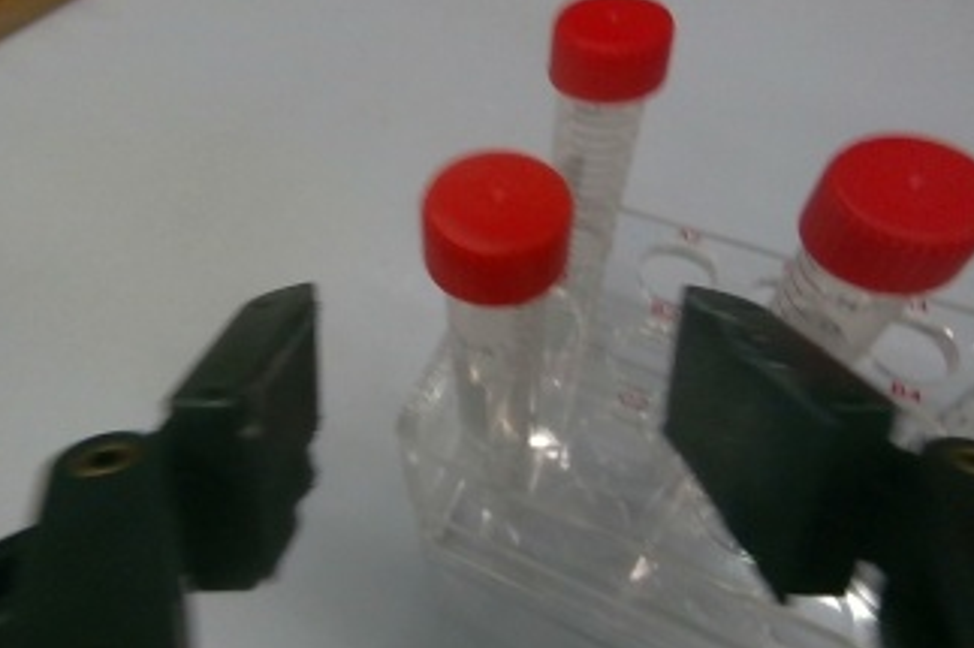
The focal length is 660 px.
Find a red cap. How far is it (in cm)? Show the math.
Pixel: (903, 209)
Edges: (866, 287), (939, 141)
Size in the image = √((939 - 866)² + (287 - 141)²) = 163 px
Real size ≈ 2.2 cm
Depth = focal length · real size / size in the image = 660 · 2.2 / 163 = 8.9 cm
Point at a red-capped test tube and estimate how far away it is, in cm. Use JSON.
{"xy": [517, 242], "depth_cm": 9.2}
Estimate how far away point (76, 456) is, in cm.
6.5
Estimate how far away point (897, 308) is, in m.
0.092
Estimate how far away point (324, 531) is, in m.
0.188
